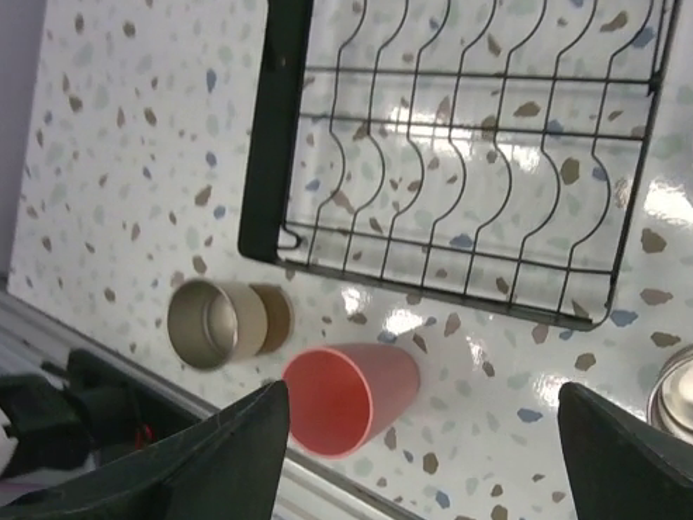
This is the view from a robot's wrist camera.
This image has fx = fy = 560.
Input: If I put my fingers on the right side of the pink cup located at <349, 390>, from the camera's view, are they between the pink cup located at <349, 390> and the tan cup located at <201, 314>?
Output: No
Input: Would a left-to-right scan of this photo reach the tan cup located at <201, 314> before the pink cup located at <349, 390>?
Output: Yes
